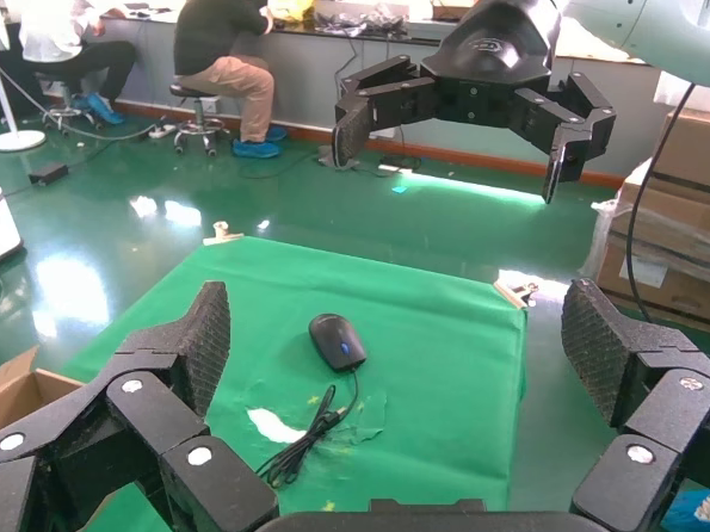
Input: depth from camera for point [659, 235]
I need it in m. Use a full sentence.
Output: Point [659, 235] lies at roughly 1.82m from the camera.
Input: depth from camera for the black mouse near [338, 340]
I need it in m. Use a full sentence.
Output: The black mouse near [338, 340] lies at roughly 0.73m from the camera.
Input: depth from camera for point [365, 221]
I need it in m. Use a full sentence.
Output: Point [365, 221] lies at roughly 2.71m from the camera.
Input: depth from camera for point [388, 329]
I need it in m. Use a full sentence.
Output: Point [388, 329] lies at roughly 0.79m from the camera.
